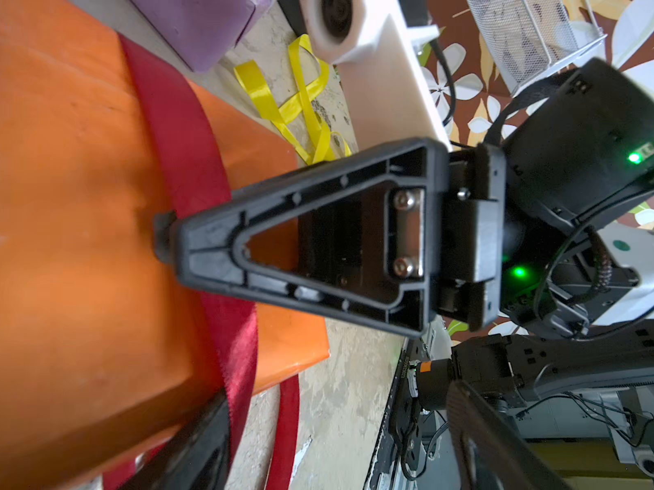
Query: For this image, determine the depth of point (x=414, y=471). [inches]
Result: 13.5 inches
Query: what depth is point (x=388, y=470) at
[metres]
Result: 0.308 metres
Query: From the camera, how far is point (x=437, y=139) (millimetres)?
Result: 102 millimetres
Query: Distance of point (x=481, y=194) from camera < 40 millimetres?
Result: No
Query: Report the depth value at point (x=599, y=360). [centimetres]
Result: 26.7 centimetres
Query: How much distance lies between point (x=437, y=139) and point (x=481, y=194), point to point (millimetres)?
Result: 26 millimetres
